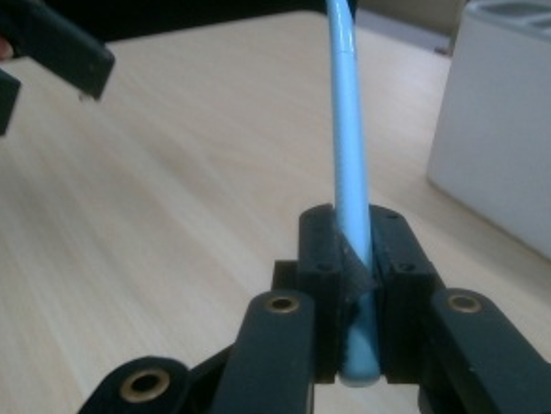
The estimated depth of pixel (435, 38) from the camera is 66.3in.
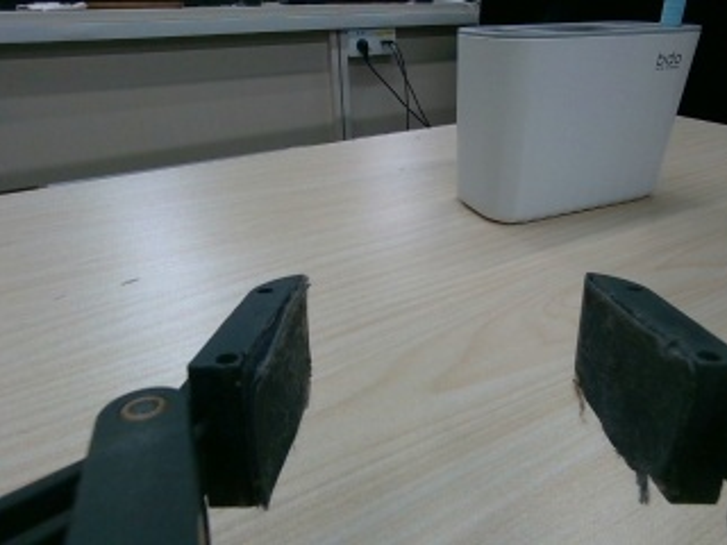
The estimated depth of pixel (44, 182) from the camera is 53.6in.
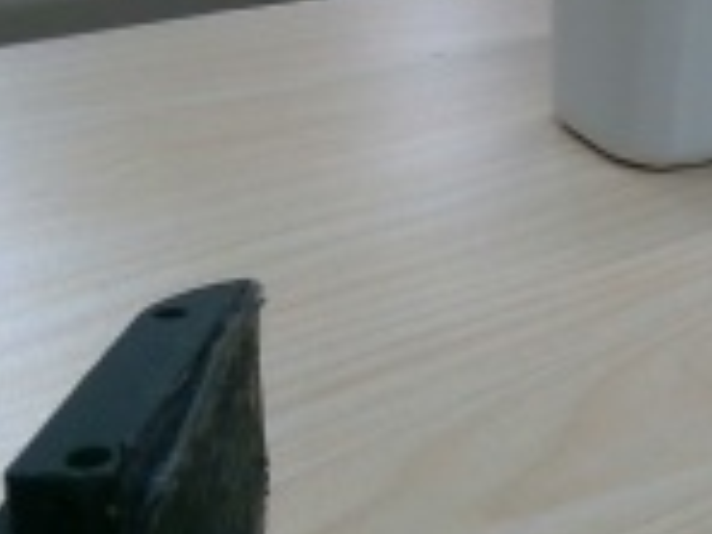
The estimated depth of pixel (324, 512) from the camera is 7.7in.
